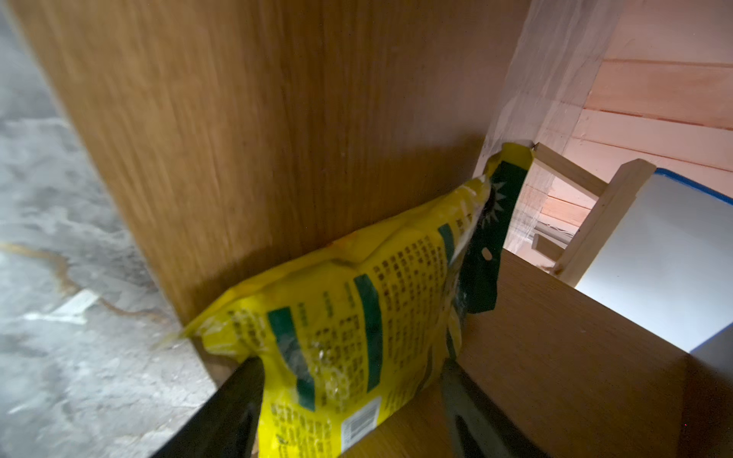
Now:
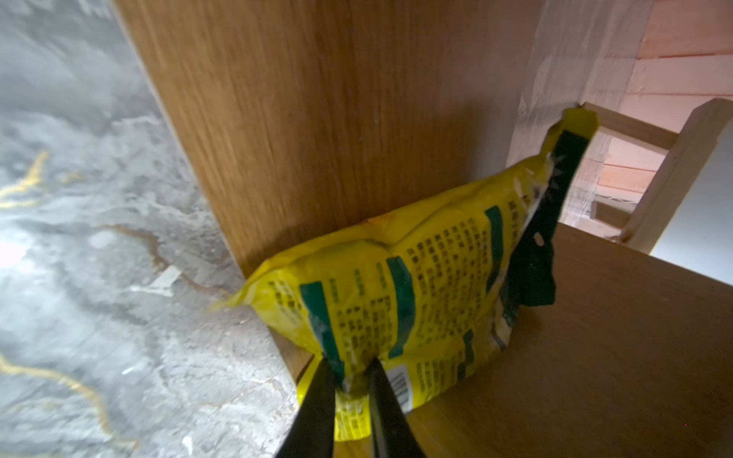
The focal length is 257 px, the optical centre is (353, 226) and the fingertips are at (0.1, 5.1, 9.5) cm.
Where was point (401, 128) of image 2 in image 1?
[369, 157]
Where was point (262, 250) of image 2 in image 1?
[201, 285]
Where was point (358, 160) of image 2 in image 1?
[319, 192]
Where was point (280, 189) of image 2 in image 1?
[227, 221]
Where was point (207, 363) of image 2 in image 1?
[127, 393]
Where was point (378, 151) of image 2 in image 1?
[342, 184]
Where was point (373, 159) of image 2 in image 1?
[336, 192]
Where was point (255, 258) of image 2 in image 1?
[191, 293]
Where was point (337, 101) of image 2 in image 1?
[301, 128]
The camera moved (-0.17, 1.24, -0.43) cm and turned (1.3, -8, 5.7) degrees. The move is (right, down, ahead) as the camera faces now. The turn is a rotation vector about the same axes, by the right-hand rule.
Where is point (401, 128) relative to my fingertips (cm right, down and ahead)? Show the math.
In image 1: (369, 157)
Lens distortion: small
Without the rotation = (369, 157) rotated by (-1.3, 8, -5.7) degrees = (399, 159)
Shift in y = 159 - 128 = 31 px
Pixels from centre = 159 - 226 = -67 px
Depth = (focal length · move down - pixels from centre · move ahead) / shift = (257 · 1.24 - (-67) · (-0.43)) / 31 = (318.68 - 28.81) / 31 = 289.87 / 31 = 9.4 cm
Right of the camera ≈ 1.8 cm
Down from the camera ≈ -3.4 cm
Offset = (right, down, depth) - fingertips = (1.8, -3.4, 9.4) - (0.1, 5.1, 9.5) = (1.7, -8.5, -0.1) cm
Between the fingers? no
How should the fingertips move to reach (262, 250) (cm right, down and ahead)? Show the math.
In image 1: (201, 285)
Lens distortion: small
Without the rotation = (201, 285) rotated by (-1.3, 8, -5.7) degrees = (252, 299)
Shift in y = 299 - 250 = 49 px
Pixels from centre = 299 - 226 = 73 px
Depth = (focal length · move down - pixels from centre · move ahead) / shift = (257 · 1.24 - 73 · (-0.43)) / 49 = (318.68 - (-31.39)) / 49 = 350.07 / 49 = 7.1 cm
Right of the camera = (x - centre x) · depth / focal length = (262 - 353) · 7.1 / 257 = -2.5 cm
Down from the camera = (y - centre y) · depth / focal length = (250 - 226) · 7.1 / 257 = 0.7 cm
Offset = (right, down, depth) - fingertips = (-2.5, 0.7, 7.1) - (0.1, 5.1, 9.5) = (-2.6, -4.4, -2.4) cm
Between the fingers? no
